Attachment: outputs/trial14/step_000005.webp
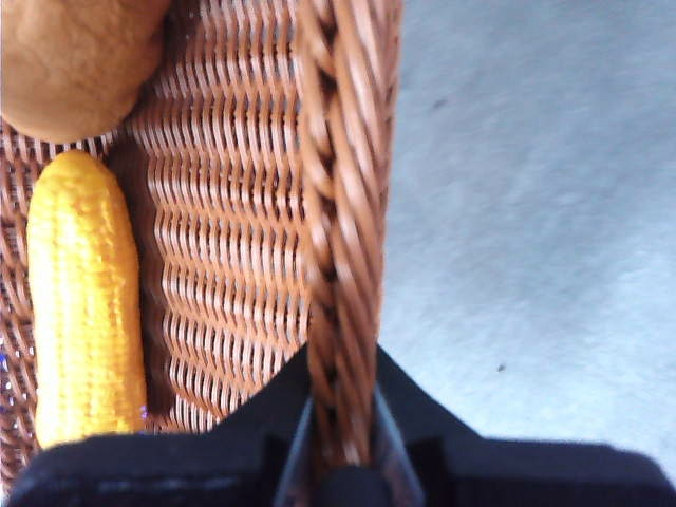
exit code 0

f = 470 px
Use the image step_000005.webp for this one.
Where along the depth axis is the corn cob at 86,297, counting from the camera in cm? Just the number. 18.4
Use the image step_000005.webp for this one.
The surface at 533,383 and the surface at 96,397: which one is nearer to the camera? surface at 96,397
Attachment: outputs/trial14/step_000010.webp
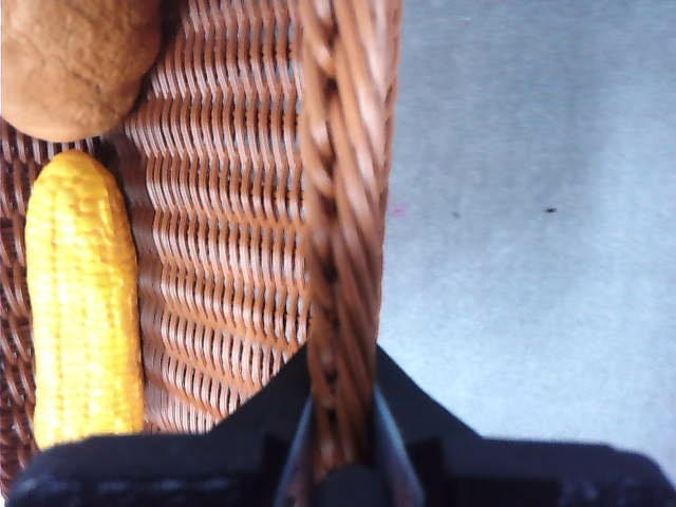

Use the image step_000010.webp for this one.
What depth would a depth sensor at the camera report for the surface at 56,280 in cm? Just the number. 18.7
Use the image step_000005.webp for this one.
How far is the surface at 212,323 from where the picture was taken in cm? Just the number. 18.4
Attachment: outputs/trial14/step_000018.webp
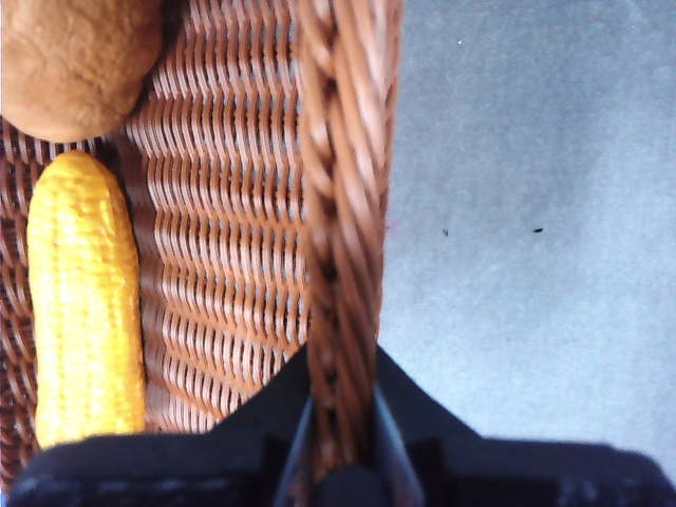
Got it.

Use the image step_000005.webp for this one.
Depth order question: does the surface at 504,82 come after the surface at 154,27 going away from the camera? yes
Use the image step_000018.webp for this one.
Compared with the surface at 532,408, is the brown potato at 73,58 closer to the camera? yes
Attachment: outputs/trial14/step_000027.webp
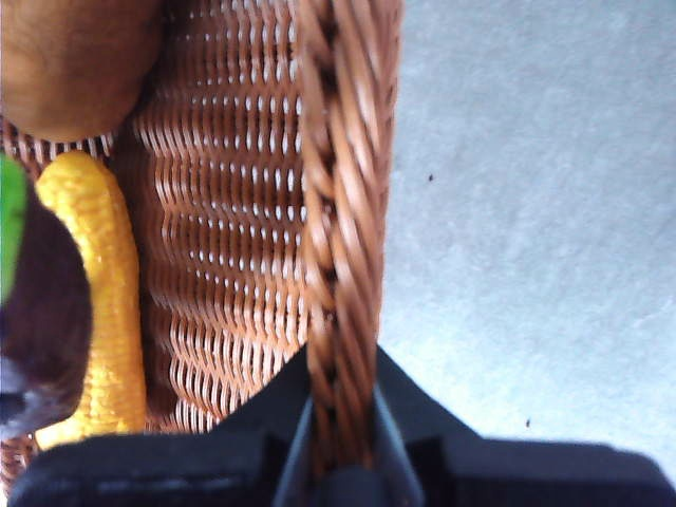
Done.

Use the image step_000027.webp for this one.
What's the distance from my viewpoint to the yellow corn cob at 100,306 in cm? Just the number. 18.6
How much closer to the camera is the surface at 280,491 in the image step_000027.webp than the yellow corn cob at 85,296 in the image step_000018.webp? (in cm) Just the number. 12.6
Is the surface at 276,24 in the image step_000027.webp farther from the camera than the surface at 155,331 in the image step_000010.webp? no
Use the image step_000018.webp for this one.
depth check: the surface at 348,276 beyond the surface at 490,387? no
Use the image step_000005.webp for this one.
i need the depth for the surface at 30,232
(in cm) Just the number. 18.4
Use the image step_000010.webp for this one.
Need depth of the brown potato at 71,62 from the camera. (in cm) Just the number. 16.7
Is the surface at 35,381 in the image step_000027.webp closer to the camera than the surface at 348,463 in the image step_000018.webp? no
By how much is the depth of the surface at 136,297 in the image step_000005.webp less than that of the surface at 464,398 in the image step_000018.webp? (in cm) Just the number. 11.1
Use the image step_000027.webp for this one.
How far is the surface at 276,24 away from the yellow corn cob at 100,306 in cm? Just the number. 12.4
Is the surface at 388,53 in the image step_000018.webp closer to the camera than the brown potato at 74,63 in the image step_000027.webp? yes
